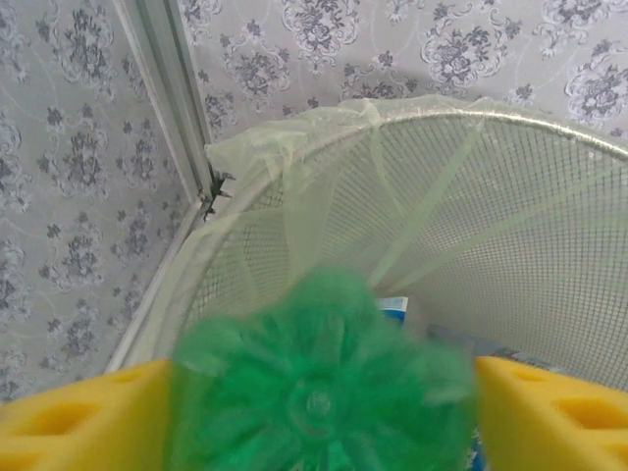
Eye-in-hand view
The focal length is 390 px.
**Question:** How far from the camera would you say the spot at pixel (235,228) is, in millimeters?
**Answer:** 150

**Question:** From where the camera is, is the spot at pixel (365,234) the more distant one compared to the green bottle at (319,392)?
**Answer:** Yes.

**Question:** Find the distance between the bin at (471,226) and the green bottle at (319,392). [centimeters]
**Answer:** 19.1

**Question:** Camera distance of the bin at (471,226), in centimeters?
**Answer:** 25.5

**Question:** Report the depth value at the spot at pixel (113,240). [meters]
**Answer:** 0.379

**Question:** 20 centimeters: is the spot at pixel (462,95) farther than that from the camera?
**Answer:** Yes.

